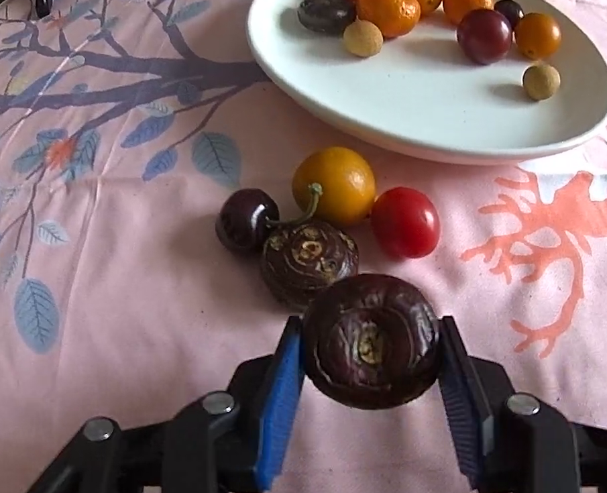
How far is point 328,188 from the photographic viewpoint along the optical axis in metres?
0.172

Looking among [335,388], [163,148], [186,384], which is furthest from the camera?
[163,148]

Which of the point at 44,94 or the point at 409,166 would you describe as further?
the point at 44,94

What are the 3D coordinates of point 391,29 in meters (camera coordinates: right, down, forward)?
(0.055, -0.145, 0.244)

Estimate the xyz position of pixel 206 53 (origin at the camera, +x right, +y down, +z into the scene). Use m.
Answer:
(-0.074, -0.135, 0.267)

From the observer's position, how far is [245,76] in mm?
249

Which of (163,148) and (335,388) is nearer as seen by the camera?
(335,388)

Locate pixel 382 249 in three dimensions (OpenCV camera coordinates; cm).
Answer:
(3.6, 0.1, 18.4)

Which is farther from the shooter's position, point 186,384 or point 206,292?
point 206,292

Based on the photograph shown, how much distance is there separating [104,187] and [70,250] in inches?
1.60

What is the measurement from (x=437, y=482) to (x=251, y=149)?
0.184 m

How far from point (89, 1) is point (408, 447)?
480mm

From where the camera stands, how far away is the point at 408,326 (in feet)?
0.356

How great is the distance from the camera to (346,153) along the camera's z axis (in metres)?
0.179

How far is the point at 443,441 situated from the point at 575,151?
19.3cm

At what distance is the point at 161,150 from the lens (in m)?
0.223

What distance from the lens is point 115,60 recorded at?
277 millimetres

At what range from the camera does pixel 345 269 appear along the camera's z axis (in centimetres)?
16.3

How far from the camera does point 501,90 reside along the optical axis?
234mm

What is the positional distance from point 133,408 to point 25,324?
0.250 ft

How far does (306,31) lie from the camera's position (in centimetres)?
26.2

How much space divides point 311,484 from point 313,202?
0.112 m

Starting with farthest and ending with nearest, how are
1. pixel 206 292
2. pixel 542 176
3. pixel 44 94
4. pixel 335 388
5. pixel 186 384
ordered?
pixel 44 94 → pixel 542 176 → pixel 206 292 → pixel 186 384 → pixel 335 388
